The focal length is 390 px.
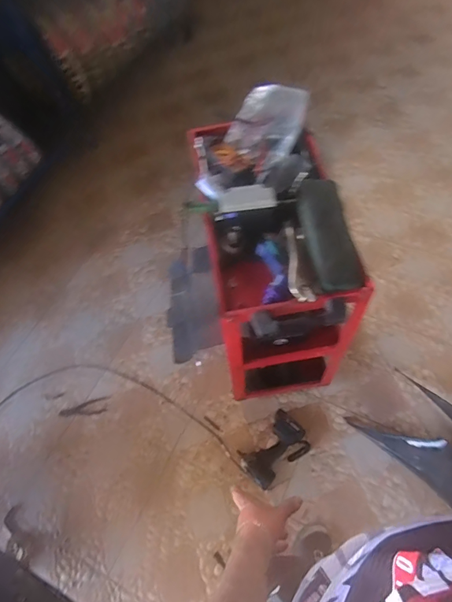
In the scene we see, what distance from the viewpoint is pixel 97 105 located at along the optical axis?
2126 millimetres

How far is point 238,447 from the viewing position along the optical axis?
133.2 centimetres

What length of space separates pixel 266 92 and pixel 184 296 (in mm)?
628

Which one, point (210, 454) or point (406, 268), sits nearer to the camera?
point (210, 454)

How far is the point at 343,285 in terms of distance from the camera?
32.20 inches

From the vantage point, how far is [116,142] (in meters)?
2.204

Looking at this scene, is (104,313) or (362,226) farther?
(362,226)

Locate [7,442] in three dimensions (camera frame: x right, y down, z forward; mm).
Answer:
(-798, 518, 1424)

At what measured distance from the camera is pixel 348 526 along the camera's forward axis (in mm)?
1199

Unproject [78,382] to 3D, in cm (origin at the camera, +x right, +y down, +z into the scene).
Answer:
(-57.6, 31.9, 152.1)

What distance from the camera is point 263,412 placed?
4.755 feet

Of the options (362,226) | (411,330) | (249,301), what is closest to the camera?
(249,301)

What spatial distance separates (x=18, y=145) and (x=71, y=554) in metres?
1.671

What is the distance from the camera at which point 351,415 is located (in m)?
1.396

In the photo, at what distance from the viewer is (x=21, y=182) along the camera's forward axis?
5.912ft

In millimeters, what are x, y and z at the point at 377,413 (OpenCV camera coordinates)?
(538, 401, 1384)

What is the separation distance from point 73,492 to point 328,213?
121.1 cm

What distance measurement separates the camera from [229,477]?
1.300m

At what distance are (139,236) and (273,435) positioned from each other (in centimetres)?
109.7

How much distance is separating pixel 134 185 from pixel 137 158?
150 millimetres

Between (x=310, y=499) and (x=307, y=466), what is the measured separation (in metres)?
0.099

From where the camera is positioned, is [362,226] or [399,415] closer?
[399,415]

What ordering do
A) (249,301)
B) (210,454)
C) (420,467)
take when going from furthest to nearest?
1. (210,454)
2. (420,467)
3. (249,301)
